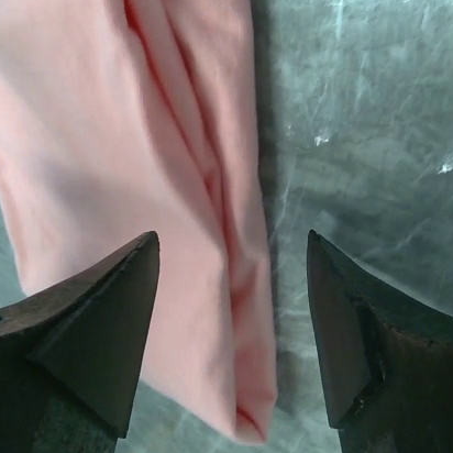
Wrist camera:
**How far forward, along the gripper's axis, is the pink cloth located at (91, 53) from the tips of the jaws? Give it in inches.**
2.1

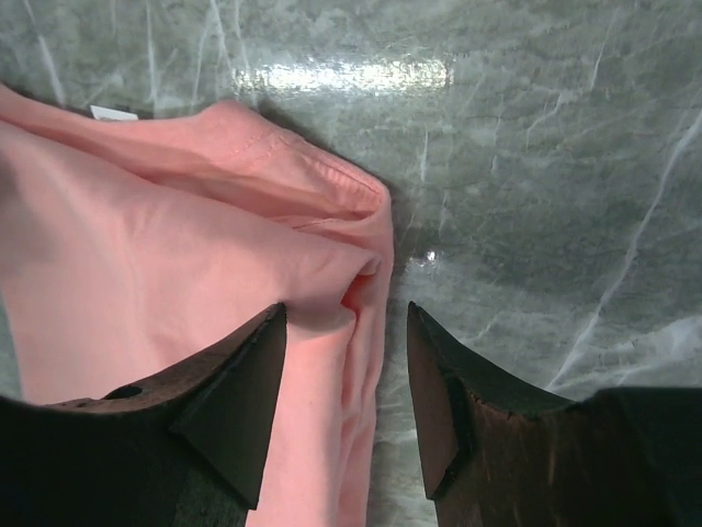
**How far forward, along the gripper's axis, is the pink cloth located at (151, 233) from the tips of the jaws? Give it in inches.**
1.3

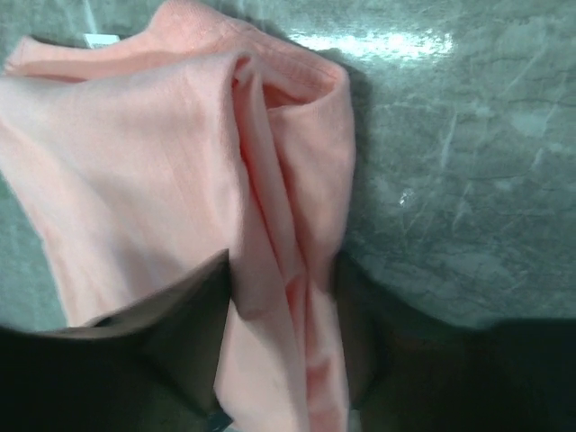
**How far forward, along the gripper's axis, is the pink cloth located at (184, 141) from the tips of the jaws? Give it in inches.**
0.7

